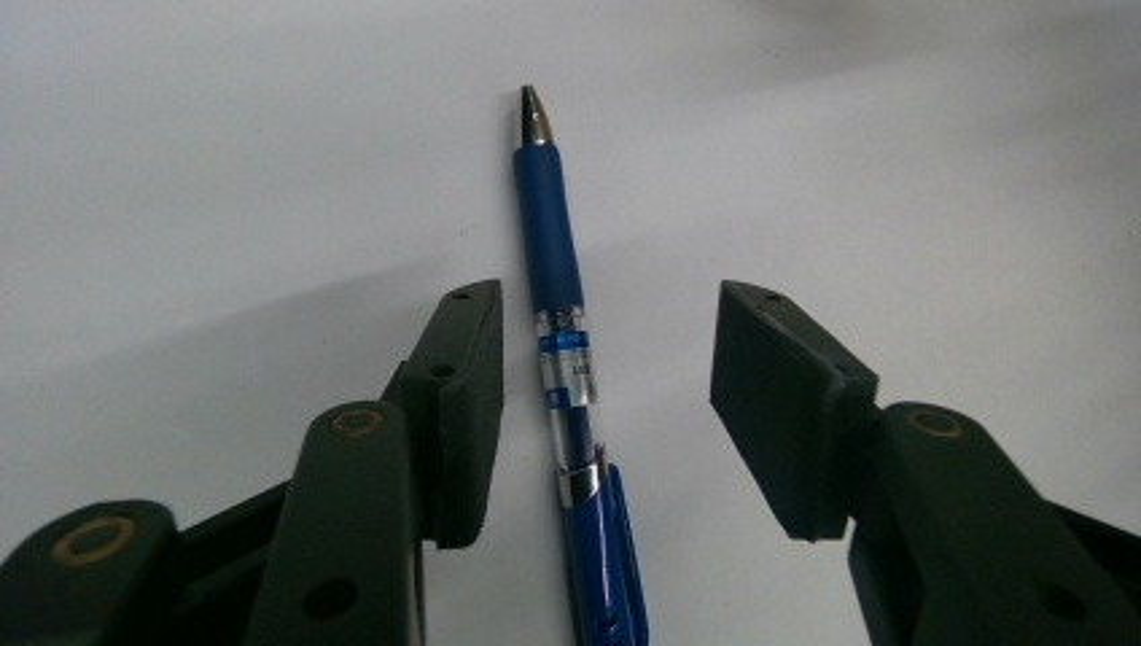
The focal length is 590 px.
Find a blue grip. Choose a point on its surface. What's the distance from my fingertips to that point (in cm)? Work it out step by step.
Where the fingertips would meet: at (622, 333), depth ≈ 11.2 cm
Blue grip: at (553, 265), depth ≈ 13.3 cm
Ahead = object depth - fingertip depth = 13.3 - 11.2 = 2.1 cm
Right of the fingertips ≈ -1.4 cm
Down from the fingertips ≈ -1.5 cm
Distance = √(ahead² + right² + down²) = √(2.1² + (-1.4)² + (-1.5)²) = 2.9 cm
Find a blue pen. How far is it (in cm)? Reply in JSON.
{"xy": [596, 520], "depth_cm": 12.9}
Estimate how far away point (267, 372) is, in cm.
11.9
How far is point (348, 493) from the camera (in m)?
0.060
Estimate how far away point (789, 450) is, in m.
0.086
